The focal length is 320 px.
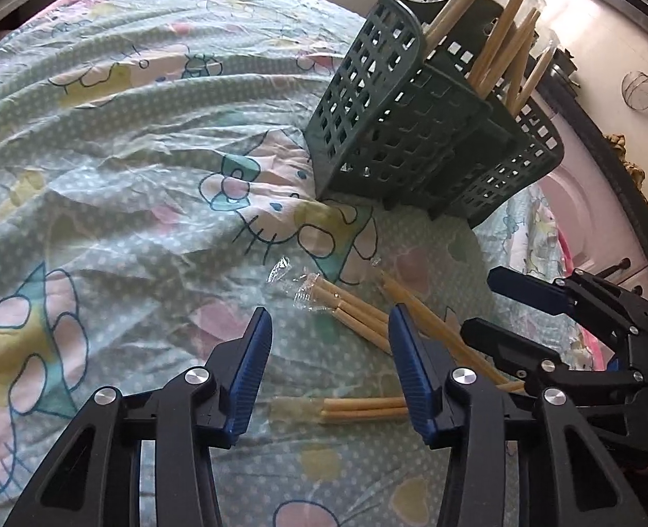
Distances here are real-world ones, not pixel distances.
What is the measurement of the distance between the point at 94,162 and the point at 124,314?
88 mm

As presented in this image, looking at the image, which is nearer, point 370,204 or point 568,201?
point 370,204

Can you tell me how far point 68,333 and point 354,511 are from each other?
14.9 centimetres

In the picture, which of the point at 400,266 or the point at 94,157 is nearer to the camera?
the point at 94,157

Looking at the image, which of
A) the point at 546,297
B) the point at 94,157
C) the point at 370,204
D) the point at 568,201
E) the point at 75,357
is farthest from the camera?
the point at 568,201

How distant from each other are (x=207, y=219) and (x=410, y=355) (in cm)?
11.4

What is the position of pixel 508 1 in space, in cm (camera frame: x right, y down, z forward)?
(13.3, -18.4, 13.9)

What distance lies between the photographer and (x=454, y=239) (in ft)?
0.829

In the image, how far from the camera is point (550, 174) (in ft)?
1.788

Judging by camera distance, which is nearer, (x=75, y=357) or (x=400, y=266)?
(x=75, y=357)

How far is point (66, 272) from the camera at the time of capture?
10.4cm

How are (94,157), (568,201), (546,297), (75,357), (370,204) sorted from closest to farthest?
(75,357), (94,157), (546,297), (370,204), (568,201)

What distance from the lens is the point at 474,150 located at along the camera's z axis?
18.8 cm

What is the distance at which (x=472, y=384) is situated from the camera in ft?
0.237

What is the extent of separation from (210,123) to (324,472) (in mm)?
209

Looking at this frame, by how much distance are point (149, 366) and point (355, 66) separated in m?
0.193

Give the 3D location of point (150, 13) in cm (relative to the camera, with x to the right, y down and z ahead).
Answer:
(-17.4, -24.4, 20.6)

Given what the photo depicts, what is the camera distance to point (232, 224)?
0.151 meters

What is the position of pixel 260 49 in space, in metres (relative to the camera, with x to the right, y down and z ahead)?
(-0.062, -0.204, 0.252)

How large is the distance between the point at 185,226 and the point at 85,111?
0.104 meters

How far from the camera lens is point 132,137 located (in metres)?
0.151

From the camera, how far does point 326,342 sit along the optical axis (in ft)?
0.505

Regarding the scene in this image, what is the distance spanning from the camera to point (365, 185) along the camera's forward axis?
206 millimetres
